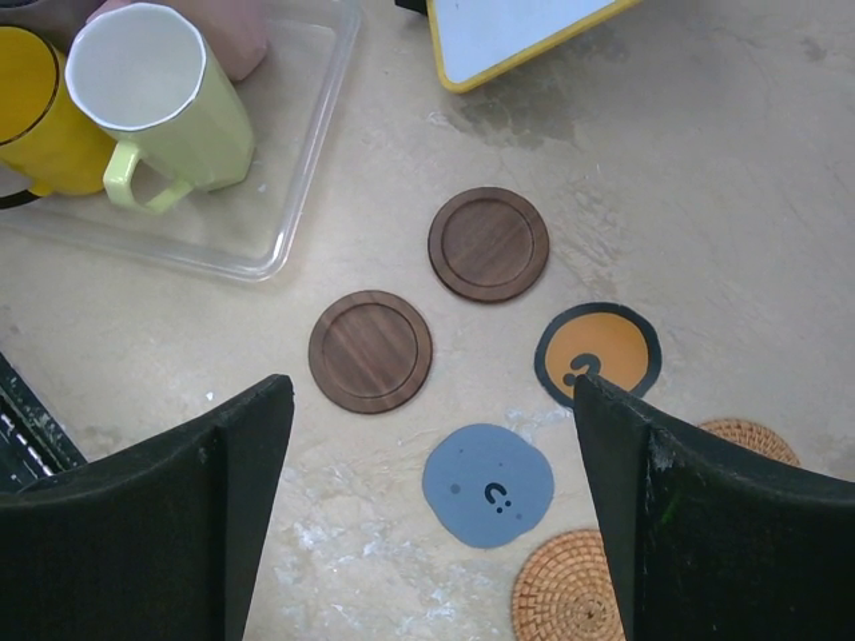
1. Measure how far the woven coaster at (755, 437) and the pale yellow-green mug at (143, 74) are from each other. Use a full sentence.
The segment joining the woven coaster at (755, 437) and the pale yellow-green mug at (143, 74) has a length of 48.3 cm.
